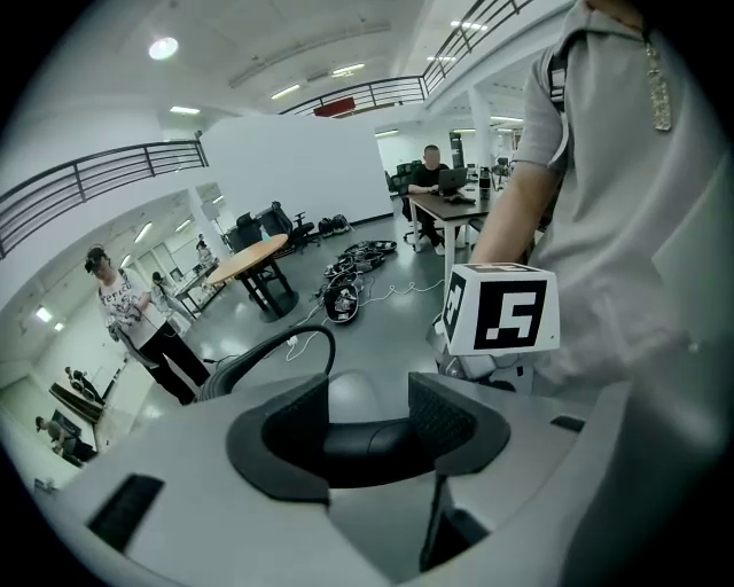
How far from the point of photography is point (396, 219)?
363.8 centimetres

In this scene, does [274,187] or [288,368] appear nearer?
[288,368]

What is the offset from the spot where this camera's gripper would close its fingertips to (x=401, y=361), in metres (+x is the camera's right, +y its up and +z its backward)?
(0.231, -0.441, -1.009)

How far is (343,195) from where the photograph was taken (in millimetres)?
3574

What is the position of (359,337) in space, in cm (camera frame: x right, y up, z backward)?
(-5.9, -39.3, -137.6)

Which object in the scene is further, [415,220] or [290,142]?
[290,142]

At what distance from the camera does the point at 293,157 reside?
3011 mm

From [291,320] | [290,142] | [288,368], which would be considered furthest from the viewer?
[290,142]

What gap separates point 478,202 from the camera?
1.07 m

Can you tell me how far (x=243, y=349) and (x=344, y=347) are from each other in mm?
1187

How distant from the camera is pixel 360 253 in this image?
2.34 metres

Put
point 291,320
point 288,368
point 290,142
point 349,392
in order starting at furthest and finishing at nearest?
point 290,142 > point 291,320 > point 288,368 > point 349,392

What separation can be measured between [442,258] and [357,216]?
100.10 inches

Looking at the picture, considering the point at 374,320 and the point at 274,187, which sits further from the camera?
the point at 274,187

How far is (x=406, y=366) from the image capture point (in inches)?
42.58

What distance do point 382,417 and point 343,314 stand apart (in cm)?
90.8

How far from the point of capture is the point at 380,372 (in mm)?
1097

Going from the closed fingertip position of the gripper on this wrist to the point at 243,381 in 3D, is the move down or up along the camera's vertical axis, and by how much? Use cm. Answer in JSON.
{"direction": "down", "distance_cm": 76.6}

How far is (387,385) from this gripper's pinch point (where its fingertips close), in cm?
106.5

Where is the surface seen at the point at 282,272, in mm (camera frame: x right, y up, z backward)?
(-1494, 304, -2902)

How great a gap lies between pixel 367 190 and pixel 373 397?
3.88 metres

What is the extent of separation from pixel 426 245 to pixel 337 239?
6.309ft

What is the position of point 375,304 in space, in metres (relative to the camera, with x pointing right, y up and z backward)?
(0.084, -0.144, -1.649)

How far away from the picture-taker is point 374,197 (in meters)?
3.67

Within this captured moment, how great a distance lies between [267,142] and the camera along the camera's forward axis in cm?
274.4

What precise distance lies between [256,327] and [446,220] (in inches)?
85.77

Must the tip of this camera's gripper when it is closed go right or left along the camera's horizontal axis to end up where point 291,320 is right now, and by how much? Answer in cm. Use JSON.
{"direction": "left", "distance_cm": 81.5}
